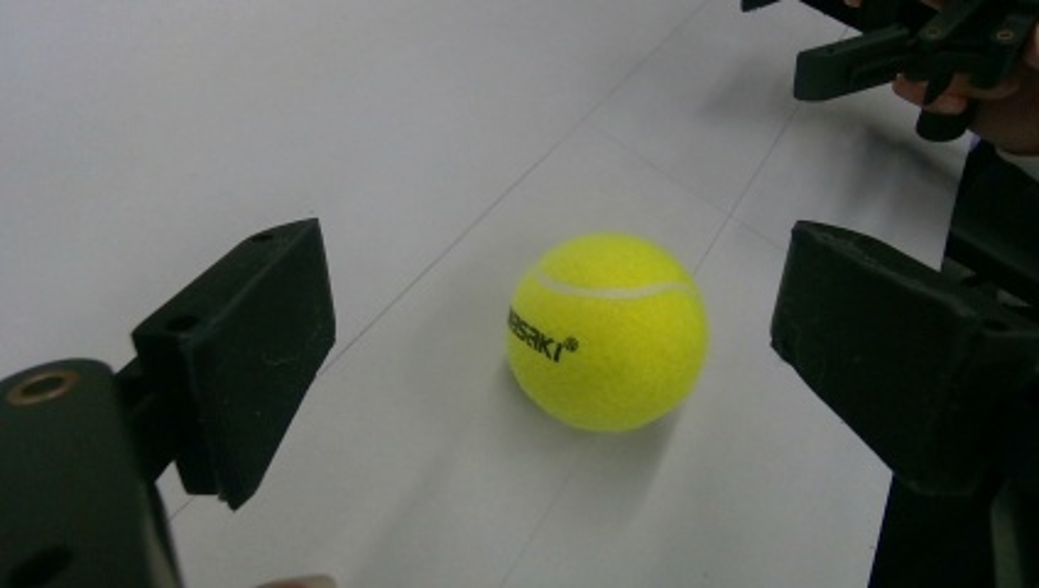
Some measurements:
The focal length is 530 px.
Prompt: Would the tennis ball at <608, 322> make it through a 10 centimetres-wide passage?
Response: yes

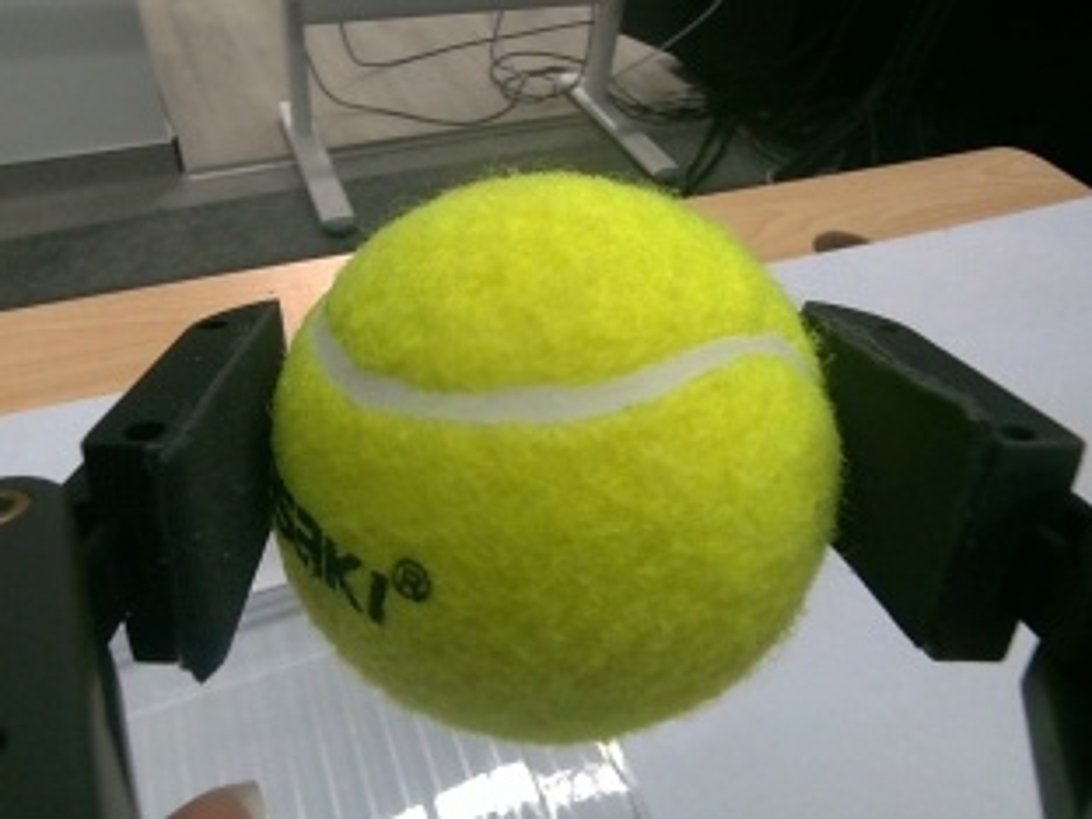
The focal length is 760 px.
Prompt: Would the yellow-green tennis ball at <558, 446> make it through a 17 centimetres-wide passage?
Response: yes

